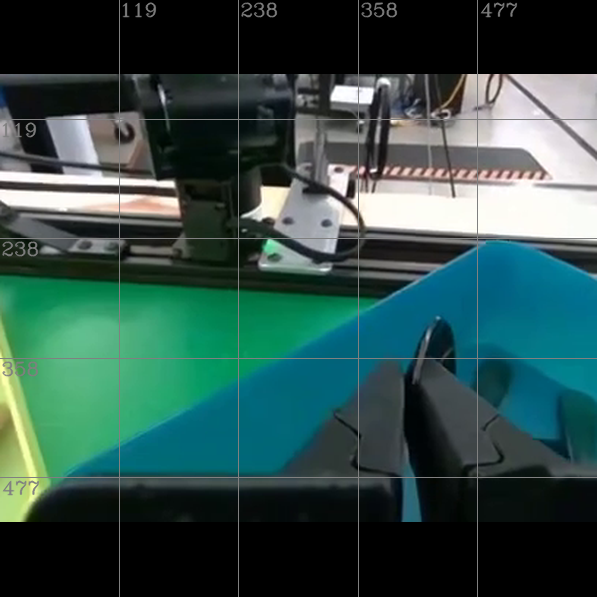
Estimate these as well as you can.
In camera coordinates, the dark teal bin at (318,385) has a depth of 21.0 centimetres.
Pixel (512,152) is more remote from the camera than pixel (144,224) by 245.5 centimetres.
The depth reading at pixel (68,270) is 36.2 centimetres.
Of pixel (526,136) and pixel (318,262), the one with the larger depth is pixel (526,136).
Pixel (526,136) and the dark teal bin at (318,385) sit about 347.5 centimetres from each other.
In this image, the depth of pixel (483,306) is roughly 27.4 centimetres.
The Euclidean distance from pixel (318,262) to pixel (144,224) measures 14.7 centimetres.
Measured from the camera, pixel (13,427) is 24.3 centimetres away.
